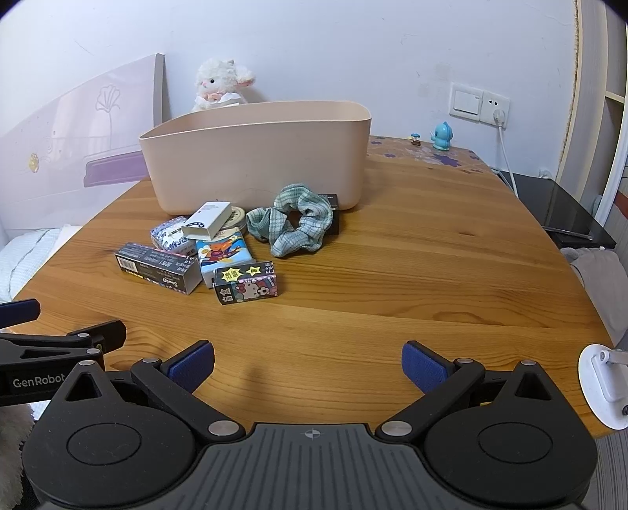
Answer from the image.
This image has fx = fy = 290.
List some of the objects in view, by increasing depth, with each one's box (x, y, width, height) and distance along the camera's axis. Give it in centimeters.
- blue cartoon box: [214, 261, 64, 43]; 23.1 cm
- long black box: [114, 243, 88, 52]; 23.9 cm
- blue cartoon box: [196, 228, 59, 60]; 26.8 cm
- small white box: [182, 202, 50, 38]; 27.2 cm
- green plaid scrunchie: [246, 184, 86, 73]; 27.8 cm
- blue white patterned box: [150, 216, 47, 40]; 28.7 cm
- beige plastic bin: [139, 101, 232, 114]; 29.2 cm
- tape roll: [221, 206, 25, 26]; 31.1 cm
- white plush sheep: [192, 58, 63, 53]; 55.4 cm
- white power plug: [493, 109, 13, 19]; 55.8 cm
- blue toy figurine: [431, 122, 22, 29]; 59.8 cm

